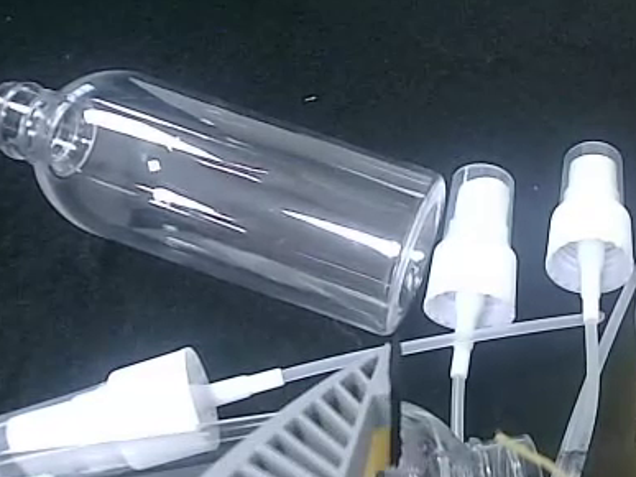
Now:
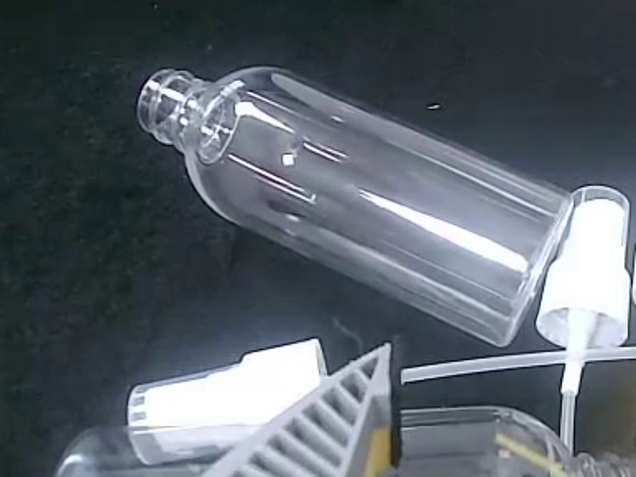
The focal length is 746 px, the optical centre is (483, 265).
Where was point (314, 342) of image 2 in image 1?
[186, 351]
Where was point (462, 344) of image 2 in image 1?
[352, 338]
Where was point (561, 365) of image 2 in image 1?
[449, 349]
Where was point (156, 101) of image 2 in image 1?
[0, 115]
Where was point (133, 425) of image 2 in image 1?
out of view
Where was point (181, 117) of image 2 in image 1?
[28, 130]
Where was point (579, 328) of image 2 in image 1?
[466, 309]
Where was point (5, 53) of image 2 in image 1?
out of view
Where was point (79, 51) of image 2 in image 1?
out of view
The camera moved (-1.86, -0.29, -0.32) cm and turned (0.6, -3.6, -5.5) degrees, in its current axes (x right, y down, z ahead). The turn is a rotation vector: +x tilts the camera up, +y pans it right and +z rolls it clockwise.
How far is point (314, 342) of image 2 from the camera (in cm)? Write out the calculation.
Same point in image 1: (186, 351)
Lens distortion: small
With the camera's turn undone = (186, 351) rotated by (-0.6, 3.6, 5.5) degrees = (232, 331)
Parallax in x = 232 - 314 = -82 px
Pixels from centre = 232 - 483 = -251 px
Depth = (focal length * move right - pixels from centre * move ahead) / parallax = (746 * (-1.86) - (-251) * (-0.32)) / (-82) = (-1387.56 - 80.32) / (-82) = -1467.88 / (-82) = 17.9 cm
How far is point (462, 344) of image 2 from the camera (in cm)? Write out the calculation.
Same point in image 1: (352, 338)
Lens distortion: small
With the camera's turn undone = (352, 338) rotated by (-0.6, 3.6, 5.5) degrees = (393, 335)
Parallax in x = 393 - 462 = -69 px
Pixels from centre = 393 - 483 = -90 px
Depth = (focal length * move right - pixels from centre * move ahead) / parallax = (746 * (-1.86) - (-90) * (-0.32)) / (-69) = (-1387.56 - 28.8) / (-69) = -1416.36 / (-69) = 20.5 cm
